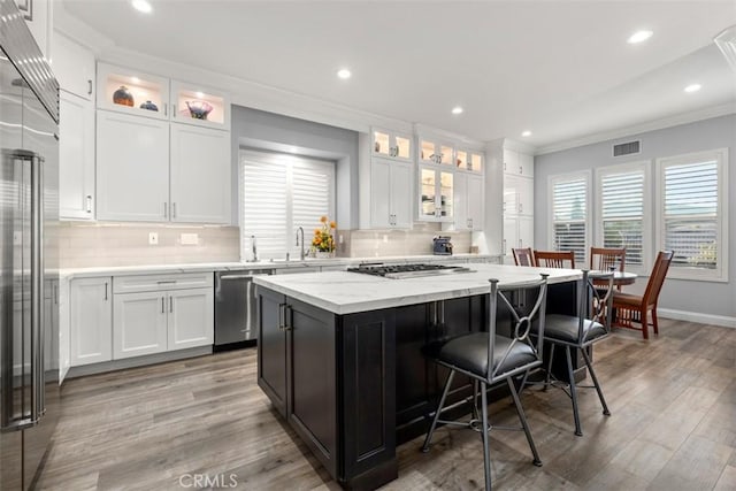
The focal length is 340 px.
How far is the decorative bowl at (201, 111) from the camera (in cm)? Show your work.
Edges: (185, 103), (213, 108)
Real size ~ 31.1 cm
Size in the image = sqrt((213 - 185)**2 + (108 - 103)**2) = 28 px
Distance = focal length * real size / size in the image = 340 * 31.1 / 28 = 377.6 cm
